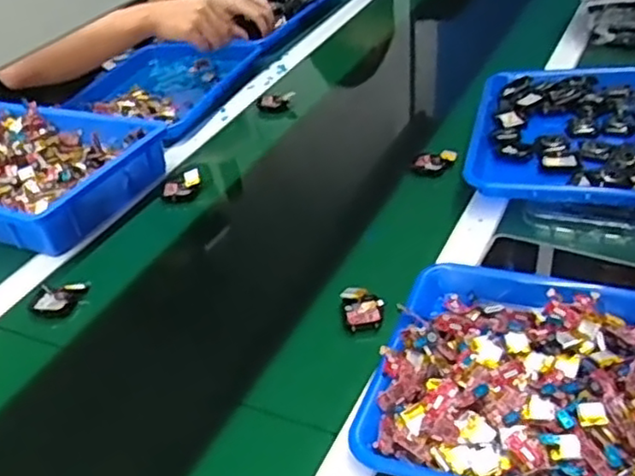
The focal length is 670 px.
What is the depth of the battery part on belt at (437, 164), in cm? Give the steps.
Opposite edges: (410, 166), (457, 159)
Actual size ≈ 6.1 cm
Size in the image = √((457 - 410)² + (166 - 159)²) = 48 px
Distance from the camera = focal length × actual size / size in the image = 670 × 6.1 / 48 = 85.1 cm
